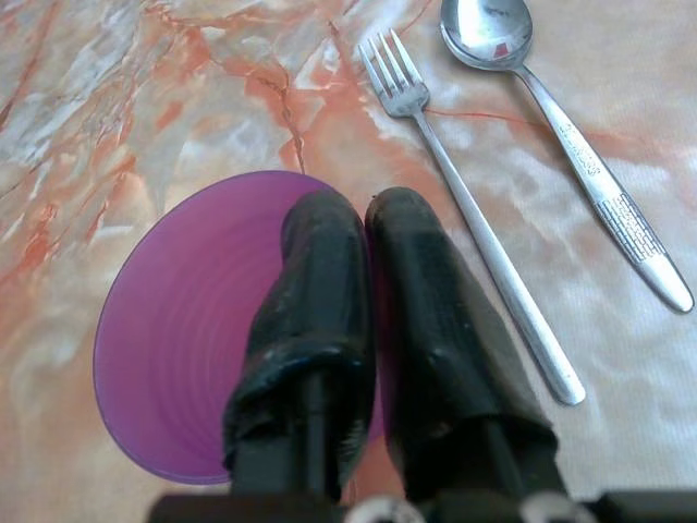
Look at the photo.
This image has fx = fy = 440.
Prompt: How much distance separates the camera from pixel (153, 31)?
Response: Close to 37.1 cm.

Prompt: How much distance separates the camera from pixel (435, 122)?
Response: Close to 20.8 cm.

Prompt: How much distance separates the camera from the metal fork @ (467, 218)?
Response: Close to 17.7 cm.

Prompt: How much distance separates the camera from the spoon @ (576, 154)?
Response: Close to 17.1 cm.

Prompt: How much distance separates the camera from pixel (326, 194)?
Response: Close to 10.4 cm.

